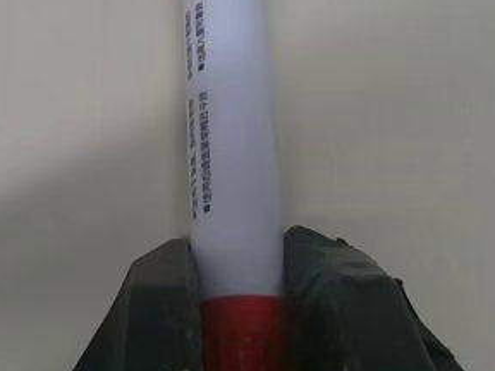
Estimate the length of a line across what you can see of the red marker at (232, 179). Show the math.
Actual span: about 1.3 cm
Opposite edges: (190, 182), (279, 177)
Span in pixels = sqrt((279 - 190)^2 + (182 - 177)^2) = 89 px
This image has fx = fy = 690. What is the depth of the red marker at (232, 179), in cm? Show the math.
Depth = focal length * actual span / span in pixels = 690 * 1.3 / 89 = 10.1 cm
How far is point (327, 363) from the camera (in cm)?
7.0
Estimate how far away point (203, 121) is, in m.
0.105
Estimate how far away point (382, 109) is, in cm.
11.5
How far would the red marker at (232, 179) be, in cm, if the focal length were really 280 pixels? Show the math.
Depth = focal length * actual span / span in pixels = 280 * 1.3 / 89 = 4.1 cm
